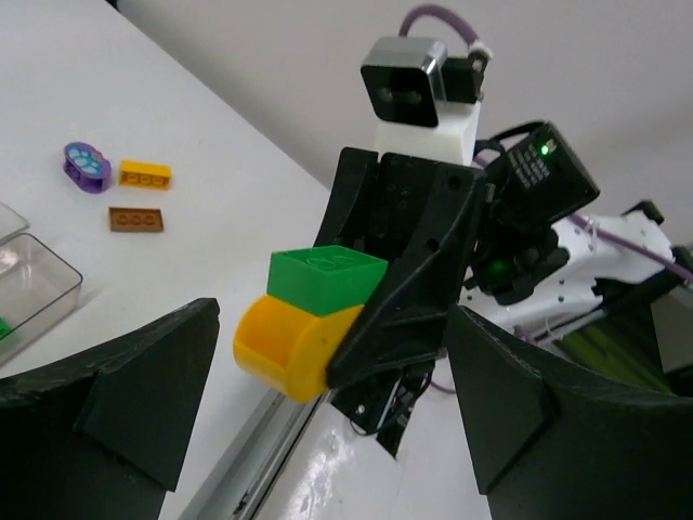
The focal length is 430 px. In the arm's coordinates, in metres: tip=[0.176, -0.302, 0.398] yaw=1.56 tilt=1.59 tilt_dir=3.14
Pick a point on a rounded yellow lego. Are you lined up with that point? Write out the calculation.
Rounded yellow lego: pixel (285, 346)
Going straight down, the gripper lands at: (300, 341)
Error right in the picture ≈ -0.004 m
Error up in the picture ≈ -0.001 m
Picture right, in the arm's axes = (cos(yaw), sin(yaw)) = (cos(1.56), sin(1.56)) = (0.011, 1.000)
Picture up, in the arm's axes = (-sin(yaw), cos(yaw)) = (-1.000, 0.011)
Move = error right × picture right + error up × picture up = -0.004 × (0.011, 1.000) + (-0.001) × (-1.000, 0.011) = (0.001, -0.004) m
Goal = tip + move = (0.176, -0.302) + (0.001, -0.004) = (0.177, -0.306) m
Distance to move = √(0.001² + (-0.004)²) = 0.004 m
Lined up (within 0.02 m)? 0.004 < 0.02, so yes
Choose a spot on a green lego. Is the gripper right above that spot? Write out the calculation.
Green lego: pixel (326, 281)
Going straight down, the gripper lands at: (300, 341)
Error right in the picture ≈ 0.002 m
Error up in the picture ≈ 0.019 m
Picture right, in the arm's axes = (cos(yaw), sin(yaw)) = (cos(1.56), sin(1.56)) = (0.011, 1.000)
Picture up, in the arm's axes = (-sin(yaw), cos(yaw)) = (-1.000, 0.011)
Move = error right × picture right + error up × picture up = 0.002 × (0.011, 1.000) + 0.019 × (-1.000, 0.011) = (-0.019, 0.002) m
Goal = tip + move = (0.176, -0.302) + (-0.019, 0.002) = (0.157, -0.300) m
Distance to move = √((-0.019)² + 0.002²) = 0.019 m
Lined up (within 0.02 m)? 0.019 < 0.02, so yes
